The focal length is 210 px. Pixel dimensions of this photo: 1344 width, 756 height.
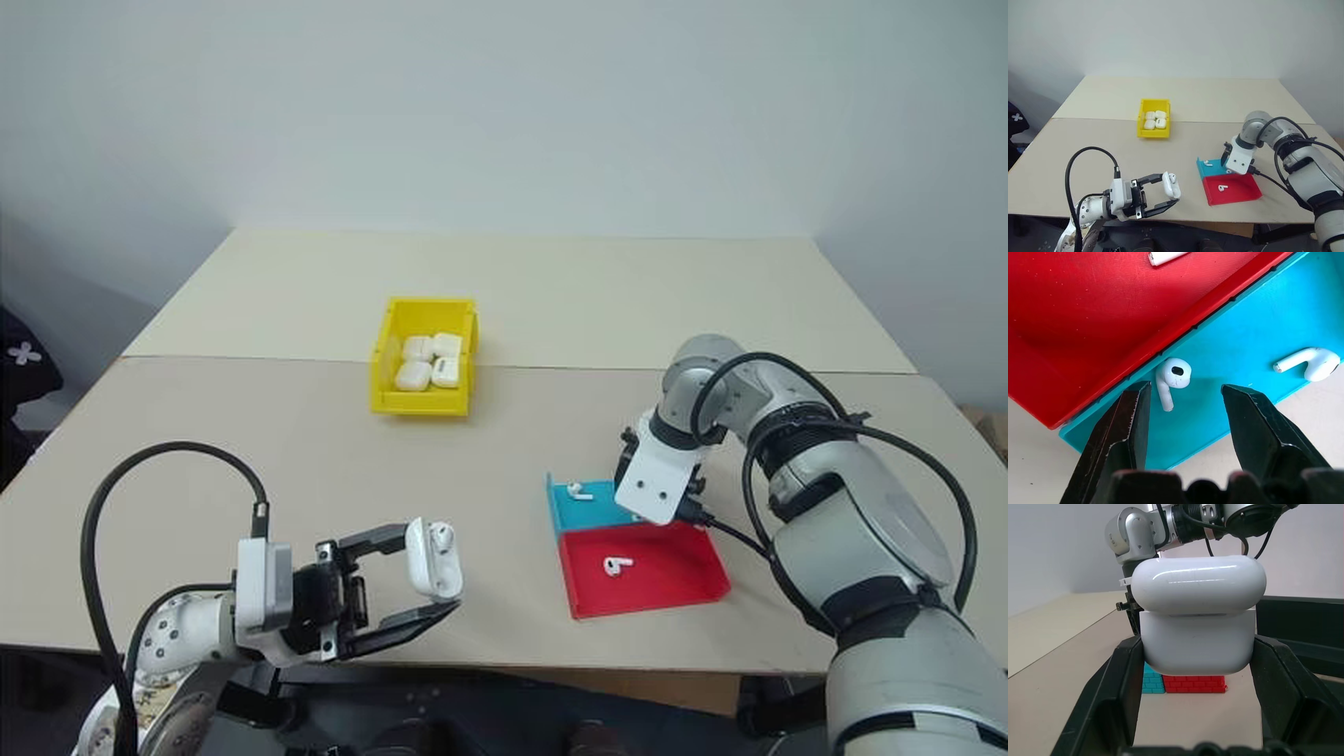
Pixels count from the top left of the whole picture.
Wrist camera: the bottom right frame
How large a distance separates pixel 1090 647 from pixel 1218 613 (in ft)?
1.179

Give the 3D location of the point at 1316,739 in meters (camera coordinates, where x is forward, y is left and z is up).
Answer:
(0.061, -0.042, -0.033)

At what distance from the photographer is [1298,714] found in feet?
0.198

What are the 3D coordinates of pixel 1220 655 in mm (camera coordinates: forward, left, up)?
(86, -18, -10)

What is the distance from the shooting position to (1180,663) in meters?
0.088

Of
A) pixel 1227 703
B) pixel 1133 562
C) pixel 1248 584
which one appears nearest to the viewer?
pixel 1248 584

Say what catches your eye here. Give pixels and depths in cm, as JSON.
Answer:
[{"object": "white case", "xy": [1197, 616], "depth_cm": 8.3}]

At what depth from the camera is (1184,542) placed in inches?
11.80

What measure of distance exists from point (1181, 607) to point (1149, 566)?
19mm

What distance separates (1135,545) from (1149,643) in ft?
0.727

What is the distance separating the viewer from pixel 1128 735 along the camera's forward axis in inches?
2.67

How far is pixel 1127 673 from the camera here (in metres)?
0.066

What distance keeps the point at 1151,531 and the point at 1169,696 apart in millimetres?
220

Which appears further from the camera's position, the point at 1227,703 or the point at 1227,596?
the point at 1227,703

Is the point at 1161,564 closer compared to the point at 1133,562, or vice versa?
the point at 1161,564

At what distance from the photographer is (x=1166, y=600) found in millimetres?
73

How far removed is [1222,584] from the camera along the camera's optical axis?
0.070 m

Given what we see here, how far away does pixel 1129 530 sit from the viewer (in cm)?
26.2
